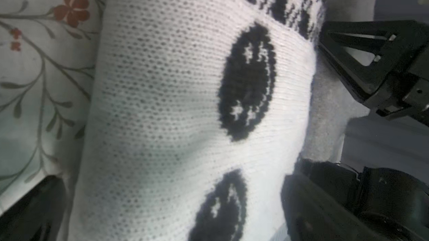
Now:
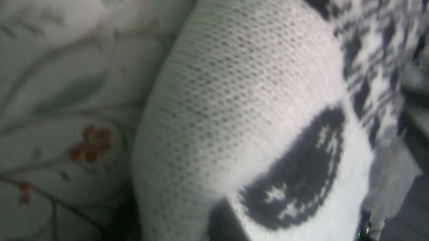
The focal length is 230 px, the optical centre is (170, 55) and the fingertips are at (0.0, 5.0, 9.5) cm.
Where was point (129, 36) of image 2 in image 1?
out of view
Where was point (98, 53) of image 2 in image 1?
out of view
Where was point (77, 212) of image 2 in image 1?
[64, 73]
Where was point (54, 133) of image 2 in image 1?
out of view
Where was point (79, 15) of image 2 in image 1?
out of view
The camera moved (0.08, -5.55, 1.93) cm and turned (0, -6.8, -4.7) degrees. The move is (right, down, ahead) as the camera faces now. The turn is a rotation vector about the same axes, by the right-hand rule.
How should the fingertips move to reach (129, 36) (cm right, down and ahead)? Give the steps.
Match in image 1: out of view, so can't triangulate
Estimated depth ≈ 9.1 cm
Right of the camera = (x - centre x) * depth / focal length = (129 - 170) * 9.1 / 230 = -1.6 cm
Down from the camera = (y - centre y) * depth / focal length = (36 - 55) * 9.1 / 230 = -0.8 cm
From the fingertips = (right, down, depth) - fingertips = (-1.6, -0.8, 9.1) - (0.0, 5.0, 9.5) = (-1.6, -5.8, -0.4) cm
Would the fingertips close on that exact spot? no
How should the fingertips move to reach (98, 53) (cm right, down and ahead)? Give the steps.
Match in image 1: out of view, so can't triangulate
Estimated depth ≈ 8.5 cm
Right of the camera = (x - centre x) * depth / focal length = (98 - 170) * 8.5 / 230 = -2.7 cm
Down from the camera = (y - centre y) * depth / focal length = (53 - 55) * 8.5 / 230 = -0.1 cm
From the fingertips = (right, down, depth) - fingertips = (-2.7, -0.1, 8.5) - (0.0, 5.0, 9.5) = (-2.7, -5.1, -1.0) cm
Would the fingertips close on that exact spot? no
